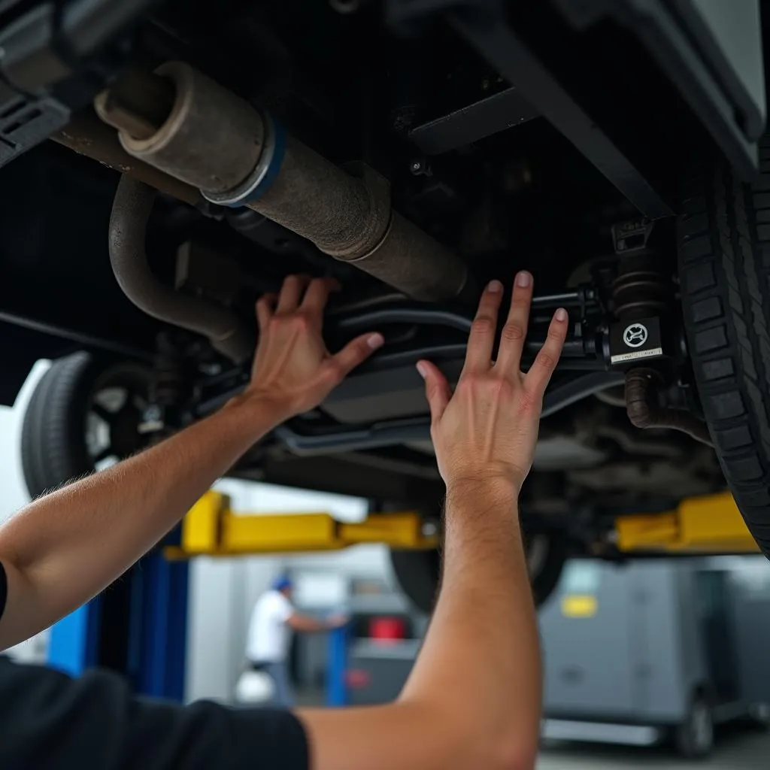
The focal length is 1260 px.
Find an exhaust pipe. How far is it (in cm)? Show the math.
Pixel: (277, 179)
Edge pixels: (113, 86), (464, 286)
Span in the image = √((464 − 113)² + (286 − 86)²) = 404 px
Physical span ≈ 41.1 cm
Depth = focal length × physical span ÷ span in the image = 1260 × 41.1 ÷ 404 = 128.2 cm
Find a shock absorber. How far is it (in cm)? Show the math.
Pixel: (647, 332)
Edge pixels: (629, 223), (661, 426)
Span in the image = √((661 − 629)² + (426 − 223)²) = 206 px
Physical span ≈ 24.1 cm
Depth = focal length × physical span ÷ span in the image = 1260 × 24.1 ÷ 206 = 147.4 cm
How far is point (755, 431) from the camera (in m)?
1.369
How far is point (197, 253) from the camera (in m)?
1.683
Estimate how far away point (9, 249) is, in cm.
172.4
